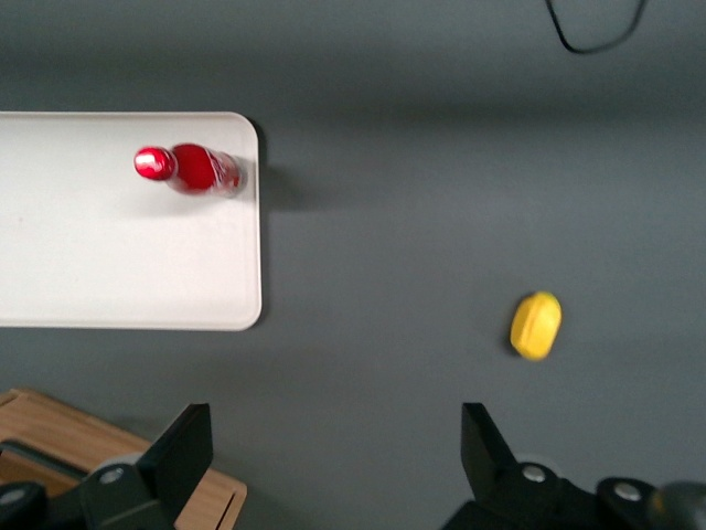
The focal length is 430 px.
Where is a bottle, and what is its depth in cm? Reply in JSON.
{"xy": [192, 168], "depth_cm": 38.8}
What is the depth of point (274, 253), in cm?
53.8
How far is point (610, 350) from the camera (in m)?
0.551
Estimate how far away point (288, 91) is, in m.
0.510
